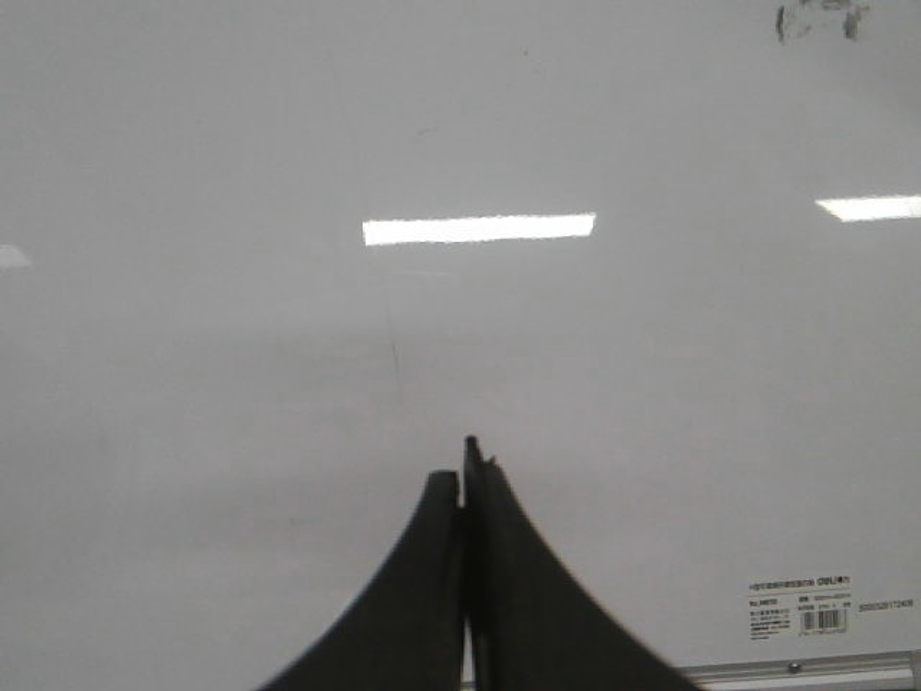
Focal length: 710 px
<question>In the gripper's frame, what is the left/right and up/down move toward the small printed label near (813, 605) (mm)?</question>
<answer>Go 167 mm right and 173 mm down.</answer>
<question>The small printed label near (813, 605): how far in front of the fingers, along the direction the hand points (mm)?</question>
<answer>177 mm more.</answer>
